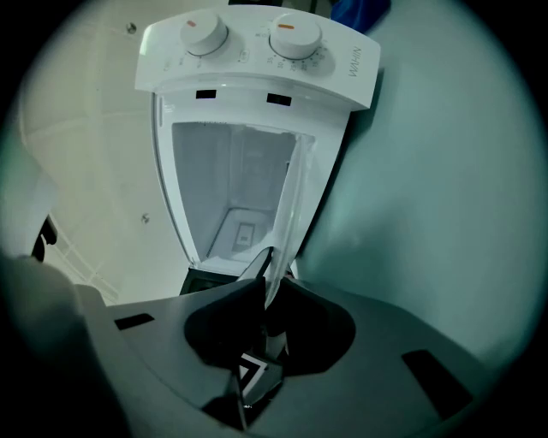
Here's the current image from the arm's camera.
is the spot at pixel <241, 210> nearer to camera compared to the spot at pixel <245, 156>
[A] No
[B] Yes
A
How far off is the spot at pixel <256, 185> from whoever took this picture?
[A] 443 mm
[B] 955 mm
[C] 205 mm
A
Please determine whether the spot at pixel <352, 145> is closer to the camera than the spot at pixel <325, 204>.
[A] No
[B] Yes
B
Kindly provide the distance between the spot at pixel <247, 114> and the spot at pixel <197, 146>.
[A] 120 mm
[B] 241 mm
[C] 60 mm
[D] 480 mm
A
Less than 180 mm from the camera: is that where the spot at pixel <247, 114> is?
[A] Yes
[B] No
A
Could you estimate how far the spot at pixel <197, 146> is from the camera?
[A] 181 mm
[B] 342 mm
A
